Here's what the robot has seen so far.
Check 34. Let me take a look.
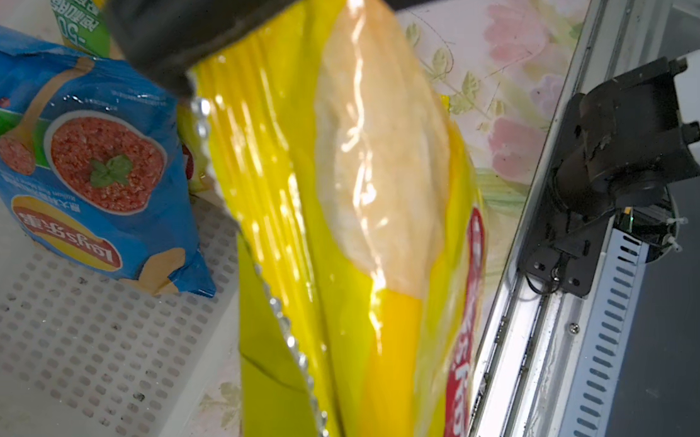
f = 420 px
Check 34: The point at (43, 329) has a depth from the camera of 15 inches.
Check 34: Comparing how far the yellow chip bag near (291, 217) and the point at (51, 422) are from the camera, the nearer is the yellow chip bag near (291, 217).
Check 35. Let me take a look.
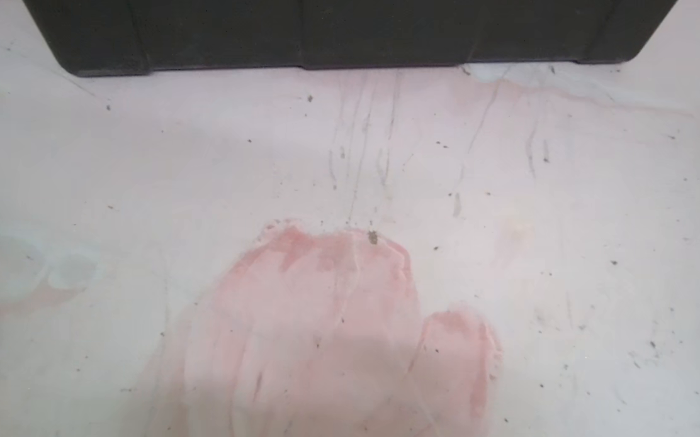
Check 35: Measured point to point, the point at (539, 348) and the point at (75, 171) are 8 inches apart.
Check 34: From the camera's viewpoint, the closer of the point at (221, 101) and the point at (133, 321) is the point at (221, 101).
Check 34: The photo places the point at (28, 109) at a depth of 9 inches.
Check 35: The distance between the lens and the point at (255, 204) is 7 inches.
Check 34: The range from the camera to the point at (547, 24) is 19 inches.
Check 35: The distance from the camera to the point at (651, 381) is 6 inches.
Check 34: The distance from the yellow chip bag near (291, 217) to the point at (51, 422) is 16 inches.
